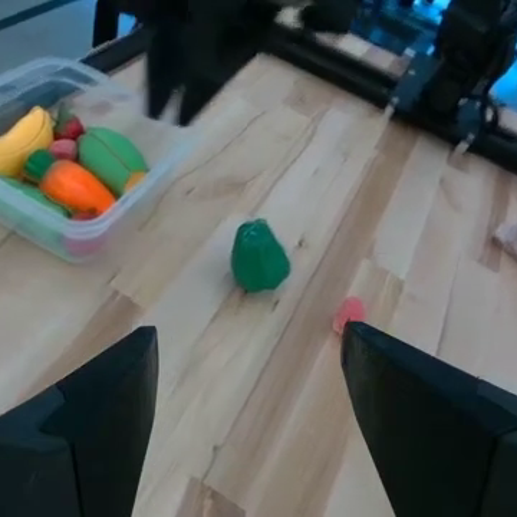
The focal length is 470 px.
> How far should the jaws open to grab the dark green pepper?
The width of the dark green pepper is 4.4 centimeters.
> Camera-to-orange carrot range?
The image puts the orange carrot at a depth of 37.8 centimeters.
